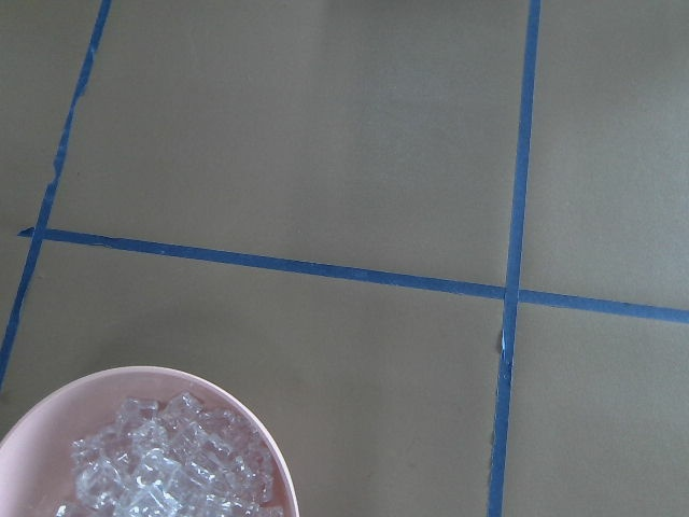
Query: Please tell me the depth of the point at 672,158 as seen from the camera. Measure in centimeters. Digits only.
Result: 41.0
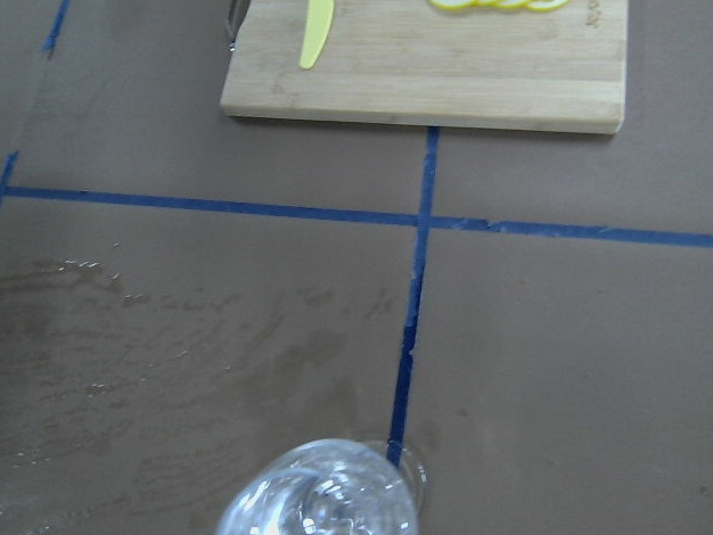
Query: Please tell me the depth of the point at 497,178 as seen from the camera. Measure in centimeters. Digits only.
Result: 41.7
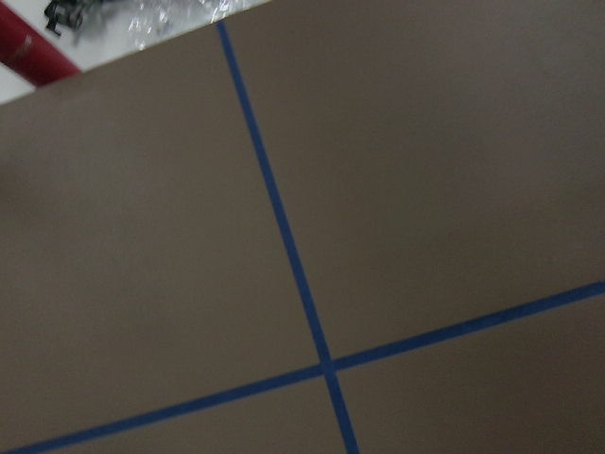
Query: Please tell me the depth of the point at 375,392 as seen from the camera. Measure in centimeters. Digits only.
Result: 36.3
